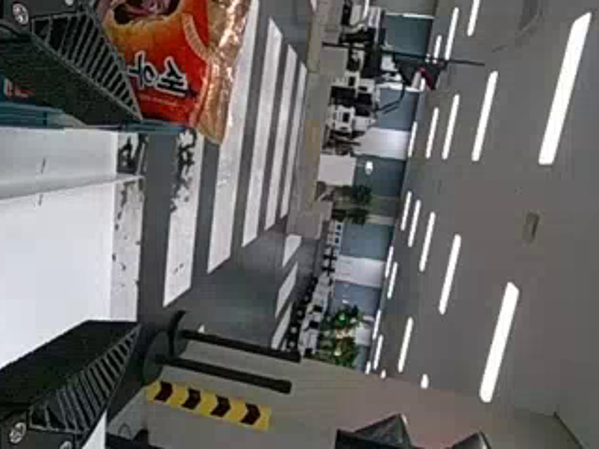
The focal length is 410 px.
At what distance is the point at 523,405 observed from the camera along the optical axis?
3.369 metres

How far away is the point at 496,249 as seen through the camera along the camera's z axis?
460.4cm

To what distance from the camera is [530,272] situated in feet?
11.988

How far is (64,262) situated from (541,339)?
11.948 ft

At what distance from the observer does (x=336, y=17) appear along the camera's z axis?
6.788m

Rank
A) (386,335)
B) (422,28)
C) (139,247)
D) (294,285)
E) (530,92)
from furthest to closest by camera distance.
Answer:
(422,28), (386,335), (294,285), (530,92), (139,247)

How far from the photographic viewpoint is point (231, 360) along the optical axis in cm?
299.1

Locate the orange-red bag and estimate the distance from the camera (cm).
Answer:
(176, 57), 34.4 cm

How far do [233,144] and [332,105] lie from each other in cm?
595.1

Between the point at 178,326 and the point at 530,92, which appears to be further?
the point at 530,92

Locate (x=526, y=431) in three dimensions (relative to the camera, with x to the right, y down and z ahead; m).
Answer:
(1.454, 1.328, 2.647)

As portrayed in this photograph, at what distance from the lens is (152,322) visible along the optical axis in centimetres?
243.5

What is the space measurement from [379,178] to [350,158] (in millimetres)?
5684

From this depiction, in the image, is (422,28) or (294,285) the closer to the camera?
(294,285)

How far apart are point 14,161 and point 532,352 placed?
3.862 m

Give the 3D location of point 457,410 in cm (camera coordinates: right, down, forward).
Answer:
(106.1, 125.6, 276.7)

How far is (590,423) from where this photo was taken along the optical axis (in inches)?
99.95

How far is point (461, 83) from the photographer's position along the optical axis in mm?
7992
